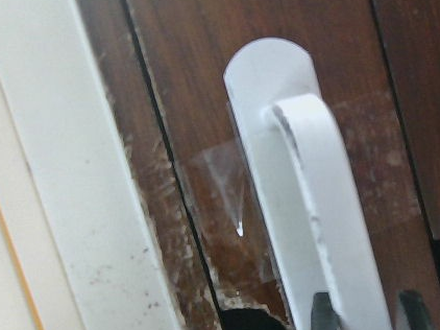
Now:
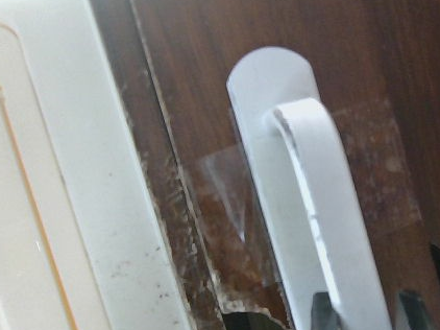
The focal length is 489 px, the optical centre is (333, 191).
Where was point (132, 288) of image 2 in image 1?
[116, 298]
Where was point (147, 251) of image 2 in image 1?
[133, 253]
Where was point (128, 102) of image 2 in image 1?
[108, 74]
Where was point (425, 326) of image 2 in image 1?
on the gripper
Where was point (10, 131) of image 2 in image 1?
out of view
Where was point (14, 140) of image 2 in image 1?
out of view
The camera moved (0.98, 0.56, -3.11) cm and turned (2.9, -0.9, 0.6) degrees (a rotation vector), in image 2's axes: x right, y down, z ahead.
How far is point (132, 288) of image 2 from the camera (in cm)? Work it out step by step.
Match in image 1: (116, 298)
Lens distortion: small
With the camera's turn undone = (116, 298) rotated by (-2.9, 0.9, -0.6) degrees = (124, 326)
Parallax in y = 326 - 288 = 38 px
Pixels from centre = 326 - 191 = 135 px
Depth = (focal length × move down - pixels from centre × move ahead) / parallax = (489 × 0.56 - 135 × (-3.11)) / 38 = (273.84 - (-419.85)) / 38 = 693.69 / 38 = 18.3 cm
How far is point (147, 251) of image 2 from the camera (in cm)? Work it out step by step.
Match in image 1: (133, 253)
Lens distortion: small
With the camera's turn undone = (133, 253) rotated by (-2.9, 0.9, -0.6) degrees = (141, 280)
Parallax in y = 280 - 251 = 29 px
Pixels from centre = 280 - 191 = 89 px
Depth = (focal length × move down - pixels from centre × move ahead) / parallax = (489 × 0.56 - 89 × (-3.11)) / 29 = (273.84 - (-276.79)) / 29 = 550.63 / 29 = 19.0 cm
